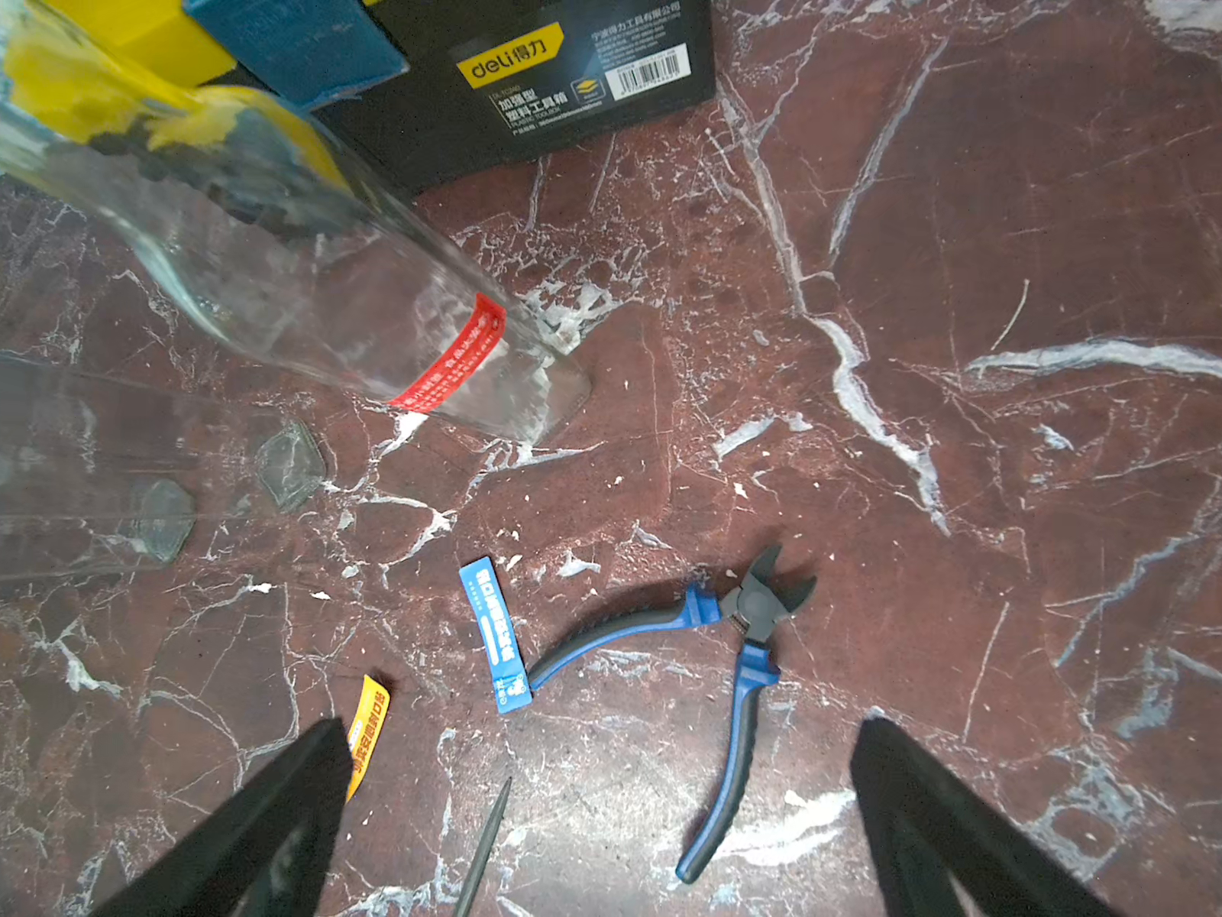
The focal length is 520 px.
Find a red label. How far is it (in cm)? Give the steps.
Pixel: (480, 335)
Opposite edges: (412, 411), (499, 305)
Apparent size = sqrt((499 - 412)^2 + (411 - 305)^2) = 137 px
True size ≈ 5.0 cm
Depth = focal length * true size / apparent size = 520 * 5.0 / 137 = 19.0 cm
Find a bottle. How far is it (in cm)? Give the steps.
Pixel: (276, 240)
Opposite edges: (167, 293), (292, 110)
Apparent size = sqrt((292 - 167)^2 + (293 - 110)^2) = 222 px
True size ≈ 5.3 cm
Depth = focal length * true size / apparent size = 520 * 5.3 / 222 = 12.4 cm
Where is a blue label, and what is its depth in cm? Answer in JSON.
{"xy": [485, 597], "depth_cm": 30.6}
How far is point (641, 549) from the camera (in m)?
0.282
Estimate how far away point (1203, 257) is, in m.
0.222
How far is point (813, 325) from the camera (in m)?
0.267
